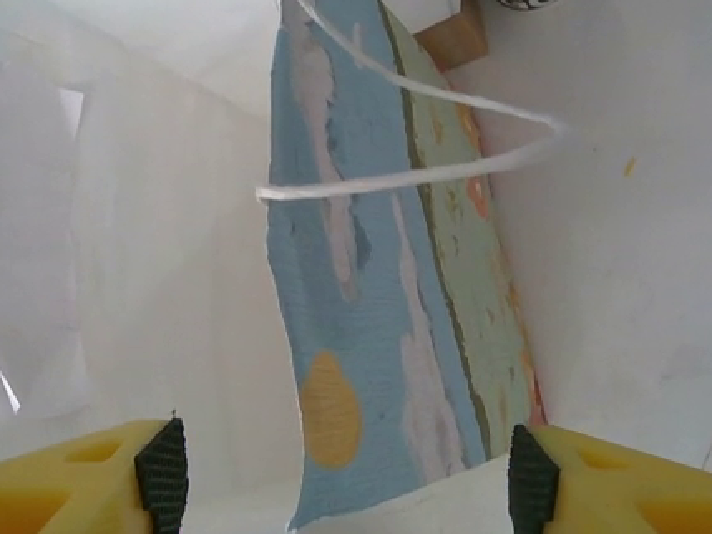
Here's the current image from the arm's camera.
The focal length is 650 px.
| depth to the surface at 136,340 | 0.273 m. |
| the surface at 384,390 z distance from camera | 0.195 m. |
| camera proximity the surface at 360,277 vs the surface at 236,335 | The surface at 360,277. |
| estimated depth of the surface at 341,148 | 0.210 m. |
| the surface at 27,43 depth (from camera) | 0.244 m. |
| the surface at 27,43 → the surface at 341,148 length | 0.137 m. |
